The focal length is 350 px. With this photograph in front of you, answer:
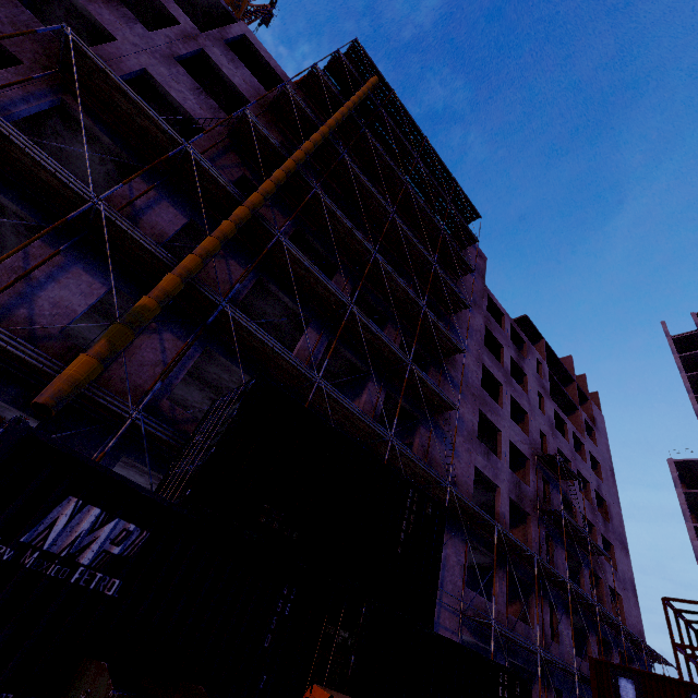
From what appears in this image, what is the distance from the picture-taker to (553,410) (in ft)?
106

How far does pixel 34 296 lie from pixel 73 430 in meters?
3.60

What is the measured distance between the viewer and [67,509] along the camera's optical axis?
4.20m

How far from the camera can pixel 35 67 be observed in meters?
10.7

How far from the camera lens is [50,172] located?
29.1ft

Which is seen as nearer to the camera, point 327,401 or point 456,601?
point 327,401

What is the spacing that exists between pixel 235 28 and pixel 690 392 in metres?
69.7

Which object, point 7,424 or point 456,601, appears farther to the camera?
point 456,601

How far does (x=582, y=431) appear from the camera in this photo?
121 ft

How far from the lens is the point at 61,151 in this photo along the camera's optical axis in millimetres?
13148

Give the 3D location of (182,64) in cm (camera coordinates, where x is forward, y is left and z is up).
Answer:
(1716, 818, 1397)

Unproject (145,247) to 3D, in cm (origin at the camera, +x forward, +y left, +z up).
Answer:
(985, 574, 288)

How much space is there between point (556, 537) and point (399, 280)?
71.6 ft

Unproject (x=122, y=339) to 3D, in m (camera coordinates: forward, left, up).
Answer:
(7.20, 4.67, 0.19)

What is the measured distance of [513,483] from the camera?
22.8 meters

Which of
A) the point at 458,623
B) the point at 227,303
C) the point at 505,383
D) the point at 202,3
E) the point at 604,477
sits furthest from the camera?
the point at 604,477

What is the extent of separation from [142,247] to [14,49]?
292 inches

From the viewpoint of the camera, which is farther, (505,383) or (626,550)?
(626,550)

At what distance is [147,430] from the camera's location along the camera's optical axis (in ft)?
29.2

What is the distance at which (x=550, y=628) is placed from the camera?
2044 cm

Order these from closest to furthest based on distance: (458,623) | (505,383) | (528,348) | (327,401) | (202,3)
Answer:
(327,401) → (458,623) → (202,3) → (505,383) → (528,348)

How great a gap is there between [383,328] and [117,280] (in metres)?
13.2

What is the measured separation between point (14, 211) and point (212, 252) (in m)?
5.27
